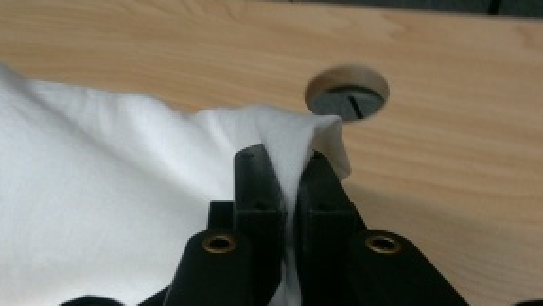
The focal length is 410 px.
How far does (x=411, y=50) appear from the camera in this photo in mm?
271

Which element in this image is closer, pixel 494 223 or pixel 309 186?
pixel 309 186

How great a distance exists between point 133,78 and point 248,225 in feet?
0.848

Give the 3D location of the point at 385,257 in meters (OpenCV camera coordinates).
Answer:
(0.019, 0.017, 0.070)

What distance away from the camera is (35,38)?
372 mm

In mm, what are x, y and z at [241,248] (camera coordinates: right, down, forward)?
(-5, 16, 70)

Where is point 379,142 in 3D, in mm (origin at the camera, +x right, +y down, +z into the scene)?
(58, -6, 230)

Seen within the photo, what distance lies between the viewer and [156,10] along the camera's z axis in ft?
1.182

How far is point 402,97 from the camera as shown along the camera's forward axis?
248mm

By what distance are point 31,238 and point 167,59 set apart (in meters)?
0.197

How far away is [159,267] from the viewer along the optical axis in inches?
4.77

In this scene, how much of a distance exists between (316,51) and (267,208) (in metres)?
0.224

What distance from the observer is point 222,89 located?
0.917ft

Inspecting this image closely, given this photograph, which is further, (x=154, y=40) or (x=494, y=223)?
(x=154, y=40)

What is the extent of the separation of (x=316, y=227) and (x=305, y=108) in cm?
18.3

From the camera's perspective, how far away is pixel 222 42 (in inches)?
12.33

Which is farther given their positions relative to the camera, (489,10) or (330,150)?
(489,10)

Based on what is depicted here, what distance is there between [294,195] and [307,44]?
22.1 centimetres

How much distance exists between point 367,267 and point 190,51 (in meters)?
0.275

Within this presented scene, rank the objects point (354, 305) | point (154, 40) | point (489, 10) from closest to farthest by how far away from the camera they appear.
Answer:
point (354, 305) → point (154, 40) → point (489, 10)

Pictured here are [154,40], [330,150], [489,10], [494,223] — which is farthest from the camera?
[489,10]

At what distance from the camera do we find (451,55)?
0.860ft

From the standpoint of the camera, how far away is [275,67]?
0.285m
